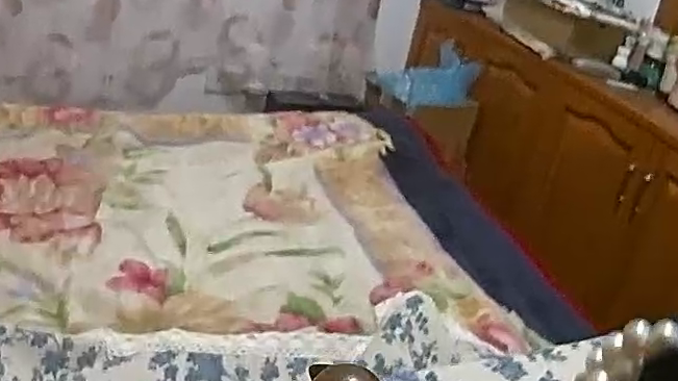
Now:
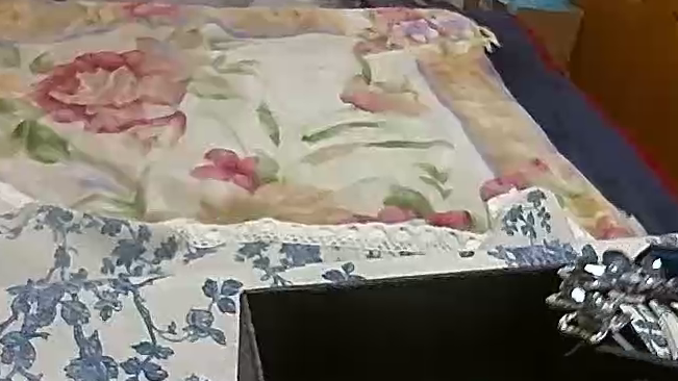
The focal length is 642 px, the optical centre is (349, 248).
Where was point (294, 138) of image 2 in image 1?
[199, 249]
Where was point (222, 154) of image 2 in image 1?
[134, 265]
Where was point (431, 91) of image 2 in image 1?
[327, 197]
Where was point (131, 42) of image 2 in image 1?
[51, 149]
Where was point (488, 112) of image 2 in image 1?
[380, 217]
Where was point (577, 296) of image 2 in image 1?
moved
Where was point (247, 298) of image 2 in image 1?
out of view
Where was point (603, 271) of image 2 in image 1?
moved
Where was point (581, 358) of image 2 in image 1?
moved
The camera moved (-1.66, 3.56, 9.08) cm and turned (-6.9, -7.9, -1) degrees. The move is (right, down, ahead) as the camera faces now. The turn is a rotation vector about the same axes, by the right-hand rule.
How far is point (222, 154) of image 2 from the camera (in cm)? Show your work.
In image 1: (134, 265)
Lens distortion: too large to triangulate
Depth ~ 84.3 cm
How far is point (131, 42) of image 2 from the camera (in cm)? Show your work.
In image 1: (51, 149)
Lens distortion: too large to triangulate
Depth ~ 107.5 cm
